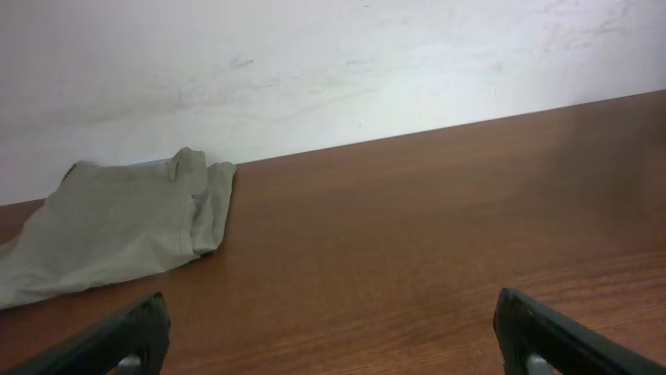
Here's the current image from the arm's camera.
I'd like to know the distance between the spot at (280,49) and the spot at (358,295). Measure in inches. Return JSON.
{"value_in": 15.9}
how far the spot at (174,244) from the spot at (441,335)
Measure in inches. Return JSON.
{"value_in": 11.2}
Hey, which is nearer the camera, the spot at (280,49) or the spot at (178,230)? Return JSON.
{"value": "spot at (178,230)"}
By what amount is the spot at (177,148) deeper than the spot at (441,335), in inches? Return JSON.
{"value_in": 12.4}
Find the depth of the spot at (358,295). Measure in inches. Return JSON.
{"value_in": 12.7}
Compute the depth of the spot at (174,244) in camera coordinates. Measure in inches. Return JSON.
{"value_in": 14.4}
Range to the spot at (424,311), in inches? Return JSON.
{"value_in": 11.7}
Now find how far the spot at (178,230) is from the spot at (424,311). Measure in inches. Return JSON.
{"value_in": 10.7}
